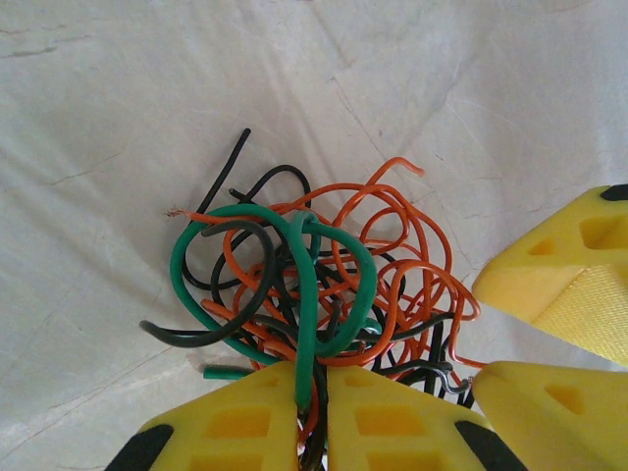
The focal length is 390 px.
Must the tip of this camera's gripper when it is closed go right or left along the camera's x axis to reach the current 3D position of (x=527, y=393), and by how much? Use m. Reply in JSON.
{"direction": "right", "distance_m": 0.041}

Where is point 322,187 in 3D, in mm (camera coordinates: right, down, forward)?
(4, -16, 124)

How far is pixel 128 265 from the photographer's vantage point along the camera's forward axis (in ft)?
0.330

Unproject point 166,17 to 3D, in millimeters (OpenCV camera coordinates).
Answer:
(-36, -55, 95)

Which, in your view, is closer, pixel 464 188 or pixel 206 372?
pixel 206 372

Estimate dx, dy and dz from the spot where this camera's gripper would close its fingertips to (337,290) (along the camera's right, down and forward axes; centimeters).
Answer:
(0.8, -1.9, 2.2)

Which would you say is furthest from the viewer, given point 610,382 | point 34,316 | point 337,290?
point 337,290

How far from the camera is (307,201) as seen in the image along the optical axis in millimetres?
124

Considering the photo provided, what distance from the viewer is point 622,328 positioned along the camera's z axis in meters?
0.098

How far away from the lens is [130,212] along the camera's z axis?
0.324 ft

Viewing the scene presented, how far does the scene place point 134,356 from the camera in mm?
106

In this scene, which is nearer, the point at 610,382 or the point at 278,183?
the point at 610,382

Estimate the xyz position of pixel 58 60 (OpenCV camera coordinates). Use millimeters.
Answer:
(-56, -40, 85)

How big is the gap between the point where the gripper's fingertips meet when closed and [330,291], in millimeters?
29

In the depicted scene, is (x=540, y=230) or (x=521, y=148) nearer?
(x=540, y=230)

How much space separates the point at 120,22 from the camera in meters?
0.090

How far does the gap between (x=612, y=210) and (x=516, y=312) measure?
0.112 feet

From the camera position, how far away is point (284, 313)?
0.104 metres

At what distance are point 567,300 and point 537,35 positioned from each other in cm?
14.6

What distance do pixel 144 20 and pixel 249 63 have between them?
0.028 meters

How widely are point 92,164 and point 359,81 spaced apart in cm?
8.6

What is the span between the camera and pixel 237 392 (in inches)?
2.96

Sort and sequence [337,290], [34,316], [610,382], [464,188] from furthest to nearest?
[464,188]
[337,290]
[34,316]
[610,382]

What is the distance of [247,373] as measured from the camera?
12.3 cm

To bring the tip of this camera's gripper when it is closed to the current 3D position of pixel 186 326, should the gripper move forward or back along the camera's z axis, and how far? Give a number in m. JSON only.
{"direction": "forward", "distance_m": 0.019}

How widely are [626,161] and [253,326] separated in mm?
289

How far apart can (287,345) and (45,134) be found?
0.251 feet
